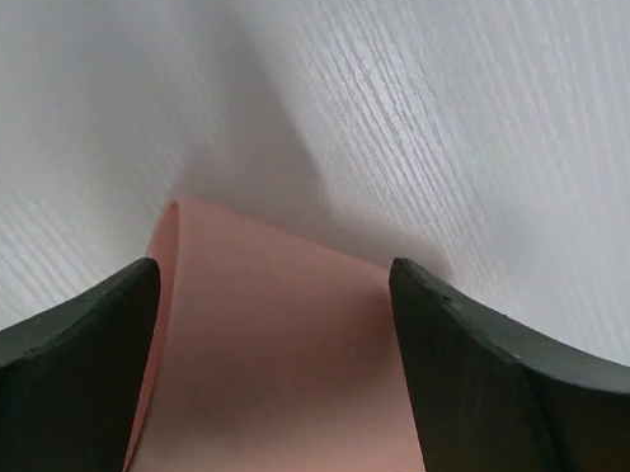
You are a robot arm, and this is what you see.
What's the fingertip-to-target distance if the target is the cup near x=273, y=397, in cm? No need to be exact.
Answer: Roughly 4 centimetres.
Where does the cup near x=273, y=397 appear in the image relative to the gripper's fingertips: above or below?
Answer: Below.
